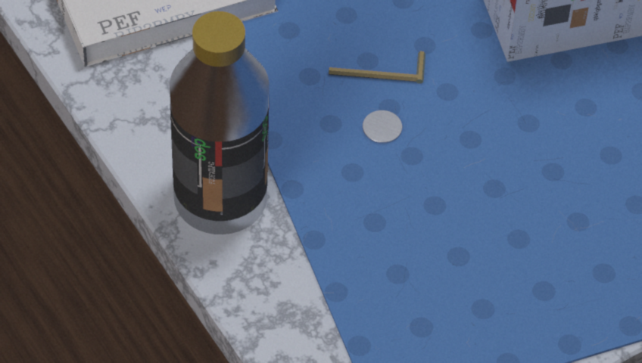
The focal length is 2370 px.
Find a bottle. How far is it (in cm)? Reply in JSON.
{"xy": [219, 128], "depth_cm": 136.9}
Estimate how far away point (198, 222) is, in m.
1.454
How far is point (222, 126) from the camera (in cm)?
136.7
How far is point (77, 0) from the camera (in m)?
1.531
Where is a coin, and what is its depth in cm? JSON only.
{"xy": [382, 126], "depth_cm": 150.4}
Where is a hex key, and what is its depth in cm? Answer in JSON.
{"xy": [385, 75], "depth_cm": 152.5}
